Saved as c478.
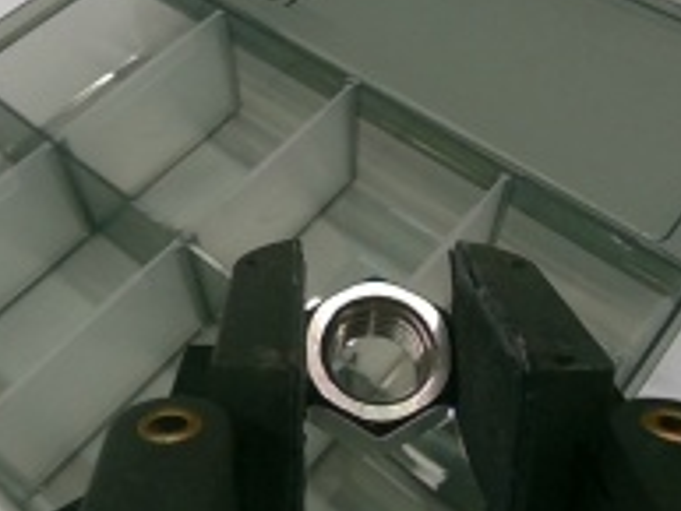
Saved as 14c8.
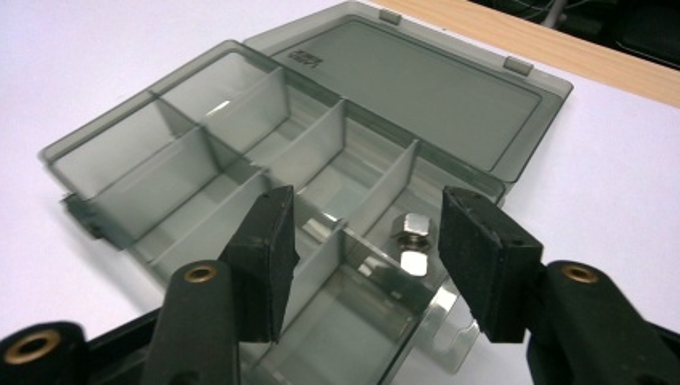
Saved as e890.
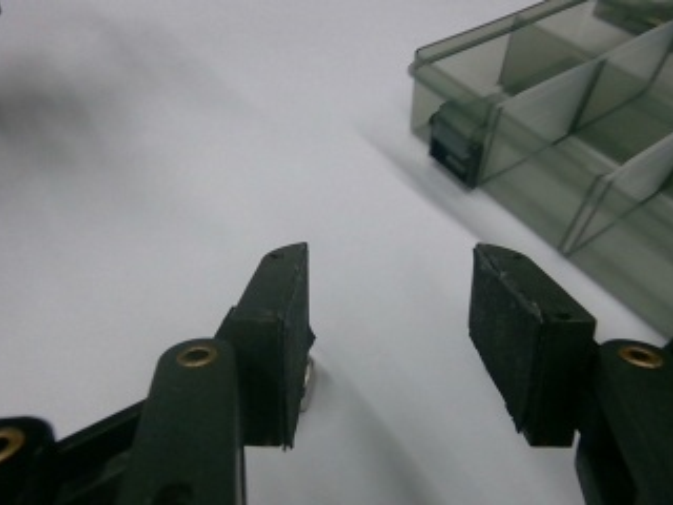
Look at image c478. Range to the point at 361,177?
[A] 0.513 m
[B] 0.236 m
B
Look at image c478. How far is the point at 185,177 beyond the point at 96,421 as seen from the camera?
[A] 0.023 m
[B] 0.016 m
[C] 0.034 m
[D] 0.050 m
D
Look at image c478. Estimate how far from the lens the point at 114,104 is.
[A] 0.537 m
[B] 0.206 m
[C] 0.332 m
B
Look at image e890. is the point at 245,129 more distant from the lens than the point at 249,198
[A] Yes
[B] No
A
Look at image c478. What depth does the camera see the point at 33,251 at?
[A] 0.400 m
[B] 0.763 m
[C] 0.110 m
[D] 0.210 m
D
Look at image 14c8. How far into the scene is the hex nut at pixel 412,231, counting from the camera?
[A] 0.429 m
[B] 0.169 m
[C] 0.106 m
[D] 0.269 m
B
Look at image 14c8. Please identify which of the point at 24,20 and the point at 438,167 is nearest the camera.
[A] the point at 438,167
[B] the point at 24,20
A
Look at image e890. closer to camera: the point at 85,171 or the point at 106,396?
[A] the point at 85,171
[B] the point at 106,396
B
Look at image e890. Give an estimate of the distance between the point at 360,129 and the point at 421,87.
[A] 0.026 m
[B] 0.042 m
B
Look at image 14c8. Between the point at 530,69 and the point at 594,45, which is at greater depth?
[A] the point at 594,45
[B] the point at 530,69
A
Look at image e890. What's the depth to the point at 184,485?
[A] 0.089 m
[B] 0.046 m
B
